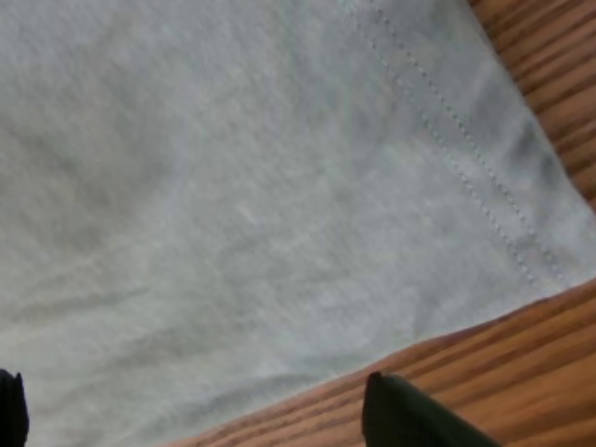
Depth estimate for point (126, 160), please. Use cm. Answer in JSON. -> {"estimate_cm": 16.1}
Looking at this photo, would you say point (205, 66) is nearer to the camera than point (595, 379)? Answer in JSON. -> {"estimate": true}
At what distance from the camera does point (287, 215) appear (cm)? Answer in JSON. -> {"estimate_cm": 16.6}
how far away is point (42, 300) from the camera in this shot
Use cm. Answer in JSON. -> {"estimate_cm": 18.5}
